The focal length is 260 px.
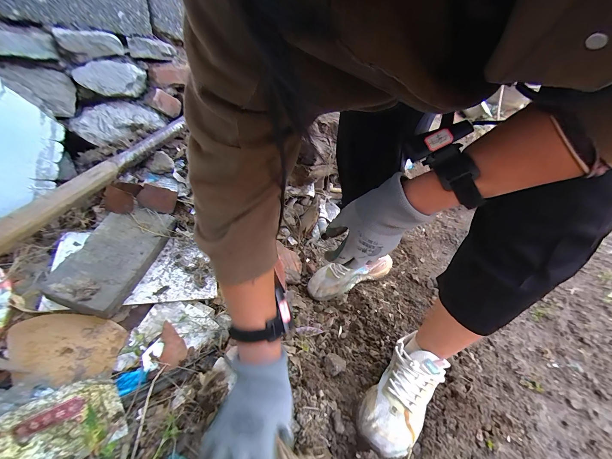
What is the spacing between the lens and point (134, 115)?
72.3 centimetres

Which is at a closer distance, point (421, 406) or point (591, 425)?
point (421, 406)

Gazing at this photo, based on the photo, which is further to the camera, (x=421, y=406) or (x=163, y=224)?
(x=163, y=224)

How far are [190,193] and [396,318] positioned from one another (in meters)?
0.609

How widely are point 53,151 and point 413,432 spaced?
3.093 feet

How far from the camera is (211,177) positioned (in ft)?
0.930

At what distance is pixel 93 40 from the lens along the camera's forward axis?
25.38 inches

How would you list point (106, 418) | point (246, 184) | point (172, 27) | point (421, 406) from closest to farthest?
point (246, 184) < point (106, 418) < point (421, 406) < point (172, 27)

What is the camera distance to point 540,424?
0.515 metres

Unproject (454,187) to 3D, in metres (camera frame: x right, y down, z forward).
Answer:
(0.164, -0.047, 0.291)

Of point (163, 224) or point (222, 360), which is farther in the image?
point (163, 224)

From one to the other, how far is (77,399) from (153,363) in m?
0.111

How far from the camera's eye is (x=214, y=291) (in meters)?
0.591

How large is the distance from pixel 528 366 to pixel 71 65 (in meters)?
1.296

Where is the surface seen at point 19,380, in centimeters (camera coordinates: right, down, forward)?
(-39.7, 20.9, 36.5)

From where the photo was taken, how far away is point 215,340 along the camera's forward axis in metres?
0.546

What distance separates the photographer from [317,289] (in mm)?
714

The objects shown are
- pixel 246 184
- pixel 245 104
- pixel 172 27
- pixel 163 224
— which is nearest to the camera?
pixel 245 104

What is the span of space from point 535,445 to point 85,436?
29.52 inches

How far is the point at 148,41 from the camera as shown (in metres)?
0.695

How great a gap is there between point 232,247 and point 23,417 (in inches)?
15.01

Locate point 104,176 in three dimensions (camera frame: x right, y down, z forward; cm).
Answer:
(-43.4, -11.4, 56.8)

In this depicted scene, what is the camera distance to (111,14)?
2.222 ft
